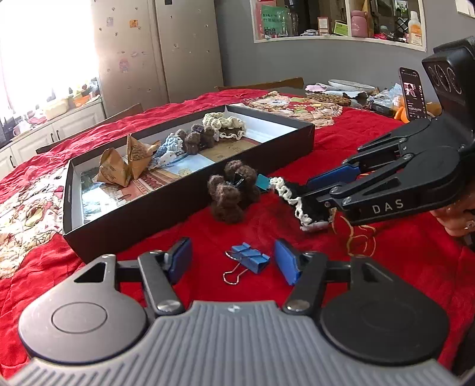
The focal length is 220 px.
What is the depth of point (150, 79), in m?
1.28
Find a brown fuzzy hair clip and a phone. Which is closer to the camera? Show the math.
Brown fuzzy hair clip: pixel (233, 193), depth ≈ 17.7 cm
Phone: pixel (413, 93), depth ≈ 38.3 cm
Depths: 17.7 < 38.3
Closer to the camera: brown fuzzy hair clip
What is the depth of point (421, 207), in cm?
9.0
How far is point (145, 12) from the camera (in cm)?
102.3
